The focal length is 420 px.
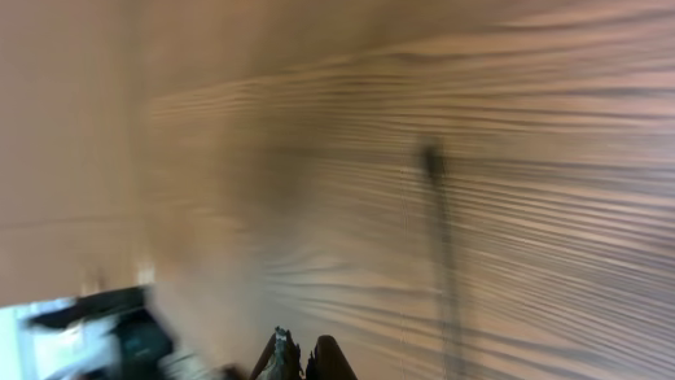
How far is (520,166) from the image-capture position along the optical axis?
0.23 metres

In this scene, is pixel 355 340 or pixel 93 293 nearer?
pixel 355 340

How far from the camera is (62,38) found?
0.73 metres

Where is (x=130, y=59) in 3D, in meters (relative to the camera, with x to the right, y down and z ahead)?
(-0.407, -0.257, 0.806)

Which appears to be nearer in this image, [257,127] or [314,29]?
[314,29]

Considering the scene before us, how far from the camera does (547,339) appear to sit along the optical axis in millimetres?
220

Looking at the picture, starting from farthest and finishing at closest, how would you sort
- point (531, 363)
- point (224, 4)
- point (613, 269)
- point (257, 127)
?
point (224, 4), point (257, 127), point (531, 363), point (613, 269)

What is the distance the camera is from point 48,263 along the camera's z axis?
72.6 cm

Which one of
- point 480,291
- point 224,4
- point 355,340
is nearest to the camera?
point 480,291

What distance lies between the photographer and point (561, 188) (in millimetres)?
211

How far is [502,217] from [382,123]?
0.11m

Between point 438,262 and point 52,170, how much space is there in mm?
735

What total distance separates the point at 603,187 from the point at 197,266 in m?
0.54

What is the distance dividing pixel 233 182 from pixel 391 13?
28.4 centimetres

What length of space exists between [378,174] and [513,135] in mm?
102

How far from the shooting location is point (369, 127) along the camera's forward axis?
0.31 metres

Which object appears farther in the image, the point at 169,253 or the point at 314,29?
the point at 169,253

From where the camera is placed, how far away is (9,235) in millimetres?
685

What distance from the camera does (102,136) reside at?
0.78 m

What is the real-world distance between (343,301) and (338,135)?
0.14 metres

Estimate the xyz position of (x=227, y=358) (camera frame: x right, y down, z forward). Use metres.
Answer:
(-0.148, 0.226, 0.548)

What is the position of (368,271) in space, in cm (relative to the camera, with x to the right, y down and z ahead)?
(2.3, 6.2, 32.2)

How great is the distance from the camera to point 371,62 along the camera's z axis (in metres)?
0.30
